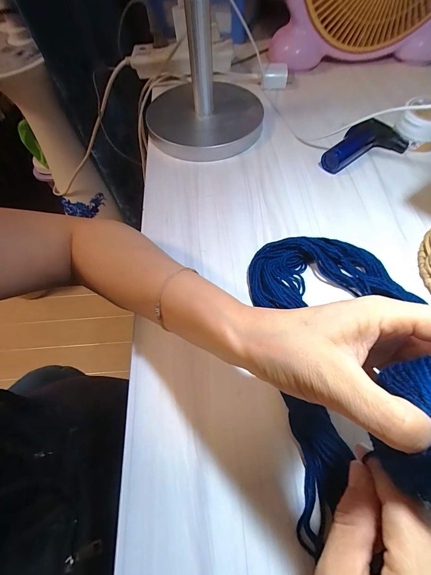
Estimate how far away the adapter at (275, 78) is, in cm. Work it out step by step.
Edge pixels: (275, 63), (275, 90)
Actual size across the view ≈ 4.7 cm
Apparent size = 90 - 63 = 27 px
Focal length ≈ 270 px
Distance = focal length · actual size / apparent size = 270 · 4.7 / 27 = 47.0 cm
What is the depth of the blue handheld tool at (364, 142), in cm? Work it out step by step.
Edge pixels: (321, 167), (407, 140)
Actual size across the view ≈ 12.3 cm
Apparent size = √((407 - 321)² + (167 - 140)²) = 90 px
Distance = focal length · actual size / apparent size = 270 · 12.3 / 90 = 36.9 cm
